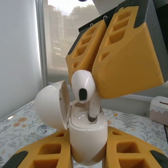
(1) In this picture, how far from the camera is the white earbud near (82, 84)? Answer in centimetres.
Solution: ~6.3 cm
(2) Please estimate how far the open white charging case near (86, 134) lies from the point at (13, 69). Answer in centimetres.
Solution: ~77.9 cm
(3) Report the depth value at the point at (2, 60). Answer in centimetres.
Solution: ~67.2 cm
(4) From this vantage point, how far off is the open white charging case near (86, 134)? Answer in centimetres.
Solution: ~6.3 cm
(5) How far would I have to move to get from the point at (2, 60) to the white earbud near (82, 84) in a straight line? Answer in centimetres.
Solution: ~73.7 cm
